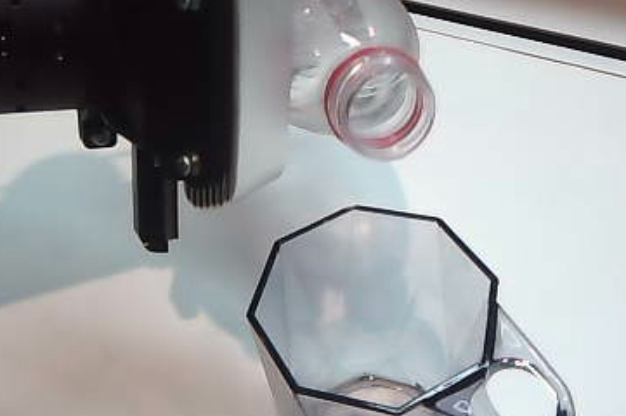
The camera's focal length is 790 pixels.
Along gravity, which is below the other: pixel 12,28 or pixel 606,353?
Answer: pixel 606,353
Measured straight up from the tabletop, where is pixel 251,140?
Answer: 16.7 cm
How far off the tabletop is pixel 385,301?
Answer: 5.5 cm
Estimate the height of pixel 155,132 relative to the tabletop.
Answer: 16.0 cm
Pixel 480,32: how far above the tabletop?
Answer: 0.0 cm
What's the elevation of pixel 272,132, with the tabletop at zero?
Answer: 16.5 cm
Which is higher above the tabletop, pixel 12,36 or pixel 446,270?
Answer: pixel 12,36
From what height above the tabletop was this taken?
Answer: 31.5 cm
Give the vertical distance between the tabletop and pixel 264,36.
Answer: 19.2 cm
